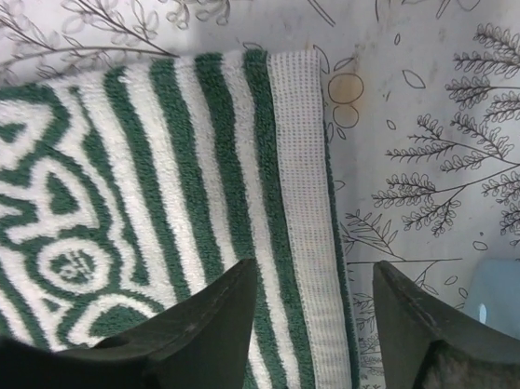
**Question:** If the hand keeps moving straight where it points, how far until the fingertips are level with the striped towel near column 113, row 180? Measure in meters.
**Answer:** about 0.030 m

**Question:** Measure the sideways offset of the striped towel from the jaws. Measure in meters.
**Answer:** 0.079 m to the left

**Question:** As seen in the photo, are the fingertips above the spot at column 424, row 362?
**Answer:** yes

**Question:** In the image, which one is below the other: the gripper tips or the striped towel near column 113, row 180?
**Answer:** the gripper tips

